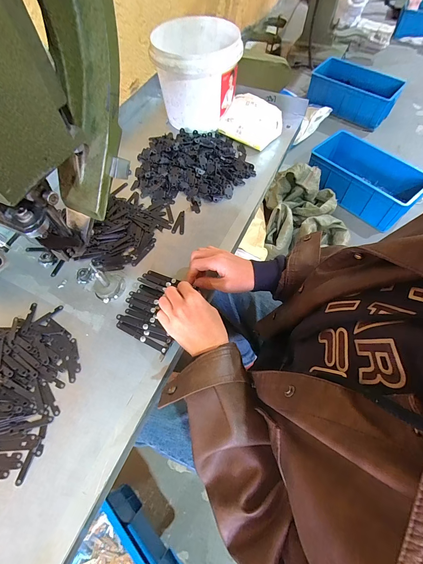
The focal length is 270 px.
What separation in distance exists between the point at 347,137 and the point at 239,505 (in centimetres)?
185.7

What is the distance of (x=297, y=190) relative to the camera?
1.443 m

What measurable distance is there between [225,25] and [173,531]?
57.20 inches

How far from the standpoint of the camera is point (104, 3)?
0.210m

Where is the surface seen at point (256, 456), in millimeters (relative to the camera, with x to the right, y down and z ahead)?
(48, 185, 286)

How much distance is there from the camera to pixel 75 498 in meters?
0.312

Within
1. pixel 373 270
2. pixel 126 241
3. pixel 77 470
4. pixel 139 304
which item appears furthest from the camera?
pixel 126 241

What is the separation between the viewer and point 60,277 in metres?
0.450

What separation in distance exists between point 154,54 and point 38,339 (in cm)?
57.3

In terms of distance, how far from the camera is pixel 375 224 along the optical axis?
1.536m

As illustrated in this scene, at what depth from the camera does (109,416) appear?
1.150 ft

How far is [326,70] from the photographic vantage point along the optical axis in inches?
81.61

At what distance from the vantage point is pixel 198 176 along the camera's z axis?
1.801 ft

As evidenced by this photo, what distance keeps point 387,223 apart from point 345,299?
1.537 meters

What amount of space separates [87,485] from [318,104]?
8.042ft

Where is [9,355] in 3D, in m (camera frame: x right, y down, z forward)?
(-0.288, 0.105, 0.384)

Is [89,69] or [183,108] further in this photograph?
[183,108]

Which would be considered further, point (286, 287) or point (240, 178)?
point (240, 178)

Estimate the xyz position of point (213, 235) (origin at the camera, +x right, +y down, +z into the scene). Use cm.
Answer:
(0.4, -8.6, 49.3)

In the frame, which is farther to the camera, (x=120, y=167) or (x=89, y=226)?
(x=89, y=226)

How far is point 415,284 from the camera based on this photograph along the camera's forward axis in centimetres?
21.2

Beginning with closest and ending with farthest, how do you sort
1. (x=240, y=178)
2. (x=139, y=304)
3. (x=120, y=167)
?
(x=120, y=167) → (x=139, y=304) → (x=240, y=178)

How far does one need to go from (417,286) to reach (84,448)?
398 mm
